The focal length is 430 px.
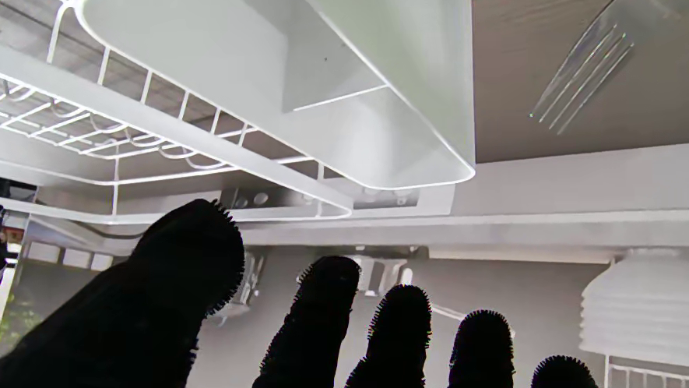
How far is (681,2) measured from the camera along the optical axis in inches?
5.19

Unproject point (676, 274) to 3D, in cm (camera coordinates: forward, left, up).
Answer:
(30.9, -24.4, -5.9)

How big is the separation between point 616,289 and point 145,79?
1.340 ft

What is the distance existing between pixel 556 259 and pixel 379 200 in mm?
203

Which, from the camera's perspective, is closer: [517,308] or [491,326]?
[491,326]

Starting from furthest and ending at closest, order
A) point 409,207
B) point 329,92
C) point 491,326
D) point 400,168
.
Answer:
point 409,207
point 400,168
point 329,92
point 491,326

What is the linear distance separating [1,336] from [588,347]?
1.093 metres

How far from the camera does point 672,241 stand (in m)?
0.321

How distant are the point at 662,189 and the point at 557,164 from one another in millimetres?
84

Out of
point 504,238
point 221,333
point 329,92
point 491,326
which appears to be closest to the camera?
point 491,326

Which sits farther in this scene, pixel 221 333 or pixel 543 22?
pixel 221 333

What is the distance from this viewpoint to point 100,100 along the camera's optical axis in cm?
14.8

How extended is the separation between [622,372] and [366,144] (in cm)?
26.5

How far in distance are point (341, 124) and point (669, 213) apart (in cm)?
30.1

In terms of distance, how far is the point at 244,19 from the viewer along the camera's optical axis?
140 mm

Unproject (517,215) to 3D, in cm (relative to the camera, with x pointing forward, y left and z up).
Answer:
(39.8, -16.1, -2.1)

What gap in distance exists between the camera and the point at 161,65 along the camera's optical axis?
10.9cm

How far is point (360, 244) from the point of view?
0.486m

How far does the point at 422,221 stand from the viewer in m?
0.454

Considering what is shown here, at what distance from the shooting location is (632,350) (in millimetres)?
299

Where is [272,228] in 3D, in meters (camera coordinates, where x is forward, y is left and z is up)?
(0.589, 0.100, -0.049)

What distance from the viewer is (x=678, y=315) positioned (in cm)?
29.5

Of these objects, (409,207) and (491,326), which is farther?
(409,207)
